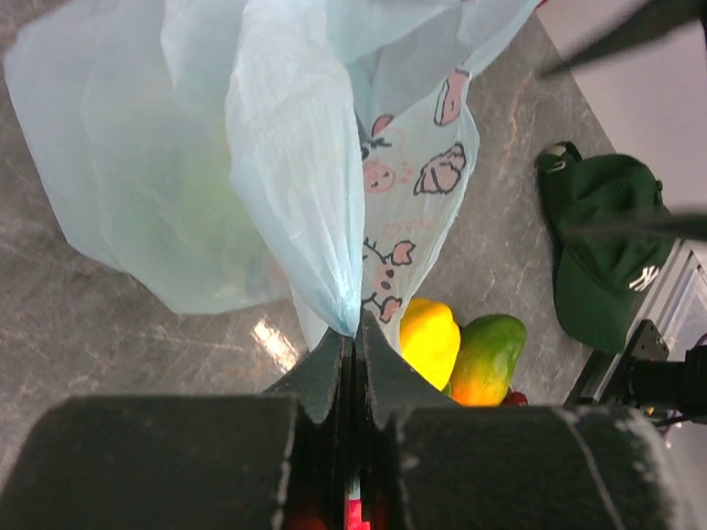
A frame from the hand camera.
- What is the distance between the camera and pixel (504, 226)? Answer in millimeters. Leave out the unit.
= 521
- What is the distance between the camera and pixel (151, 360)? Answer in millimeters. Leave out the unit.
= 316
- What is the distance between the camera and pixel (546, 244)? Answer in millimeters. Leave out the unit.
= 555
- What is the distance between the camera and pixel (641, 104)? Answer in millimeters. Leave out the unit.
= 643
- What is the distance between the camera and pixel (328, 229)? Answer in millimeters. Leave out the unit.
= 125
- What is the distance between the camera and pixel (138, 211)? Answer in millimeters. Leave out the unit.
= 303
